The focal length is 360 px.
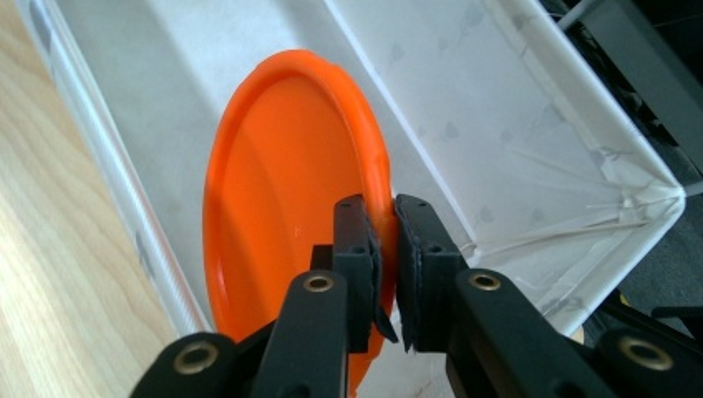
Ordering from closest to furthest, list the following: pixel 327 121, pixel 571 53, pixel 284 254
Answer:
pixel 327 121, pixel 284 254, pixel 571 53

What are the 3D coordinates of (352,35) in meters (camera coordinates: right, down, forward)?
(0.002, -0.188, 0.414)

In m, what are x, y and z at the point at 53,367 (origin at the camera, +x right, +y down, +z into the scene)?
(-0.208, 0.118, 0.250)

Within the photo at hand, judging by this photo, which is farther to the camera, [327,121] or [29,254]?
[29,254]

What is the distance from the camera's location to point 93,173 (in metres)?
0.29

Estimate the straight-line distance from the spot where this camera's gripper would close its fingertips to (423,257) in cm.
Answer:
3.6

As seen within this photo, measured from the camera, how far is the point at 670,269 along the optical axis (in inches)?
56.27

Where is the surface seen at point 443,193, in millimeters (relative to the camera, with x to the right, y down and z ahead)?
(100, -6, 390)

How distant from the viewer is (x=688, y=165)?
4.699ft

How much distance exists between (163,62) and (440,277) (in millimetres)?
359

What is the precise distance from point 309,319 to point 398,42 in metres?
0.36

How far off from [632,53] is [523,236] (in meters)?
1.35

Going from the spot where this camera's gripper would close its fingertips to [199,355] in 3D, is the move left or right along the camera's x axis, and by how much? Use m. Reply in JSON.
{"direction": "left", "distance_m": 0.033}

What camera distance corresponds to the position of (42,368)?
0.25 meters

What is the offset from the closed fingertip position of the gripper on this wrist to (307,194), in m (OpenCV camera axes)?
(-0.031, -0.008, 0.070)

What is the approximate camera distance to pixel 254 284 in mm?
211

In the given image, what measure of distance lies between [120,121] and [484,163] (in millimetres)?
330

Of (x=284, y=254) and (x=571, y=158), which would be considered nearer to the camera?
(x=284, y=254)

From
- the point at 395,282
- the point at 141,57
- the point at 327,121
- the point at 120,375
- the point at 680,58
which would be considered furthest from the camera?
the point at 680,58

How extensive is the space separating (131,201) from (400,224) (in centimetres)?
9.2

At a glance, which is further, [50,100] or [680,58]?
[680,58]

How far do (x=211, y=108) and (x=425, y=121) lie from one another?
0.704 ft

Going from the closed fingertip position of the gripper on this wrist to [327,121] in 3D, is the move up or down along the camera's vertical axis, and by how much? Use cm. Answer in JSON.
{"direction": "up", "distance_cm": 4.2}

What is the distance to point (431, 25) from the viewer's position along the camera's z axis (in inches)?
12.81

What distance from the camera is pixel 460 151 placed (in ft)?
1.18

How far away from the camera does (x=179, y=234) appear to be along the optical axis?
30.0cm

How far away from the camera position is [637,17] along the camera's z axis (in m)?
1.21
